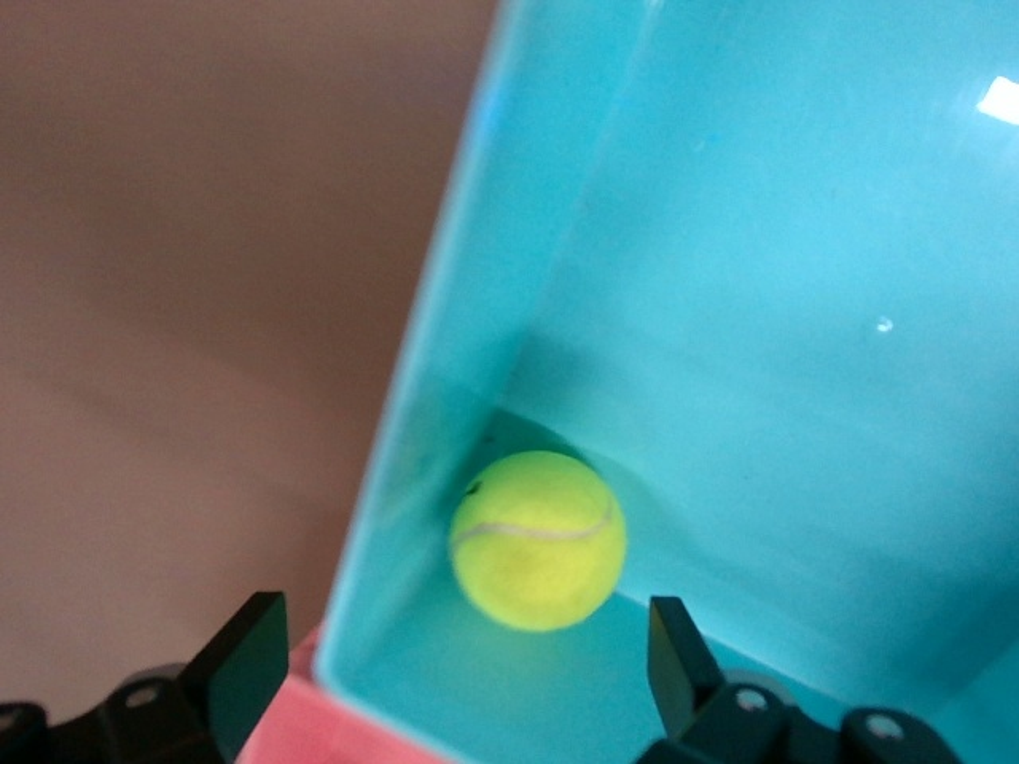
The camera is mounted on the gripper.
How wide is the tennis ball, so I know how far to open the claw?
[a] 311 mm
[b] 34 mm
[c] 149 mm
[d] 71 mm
d
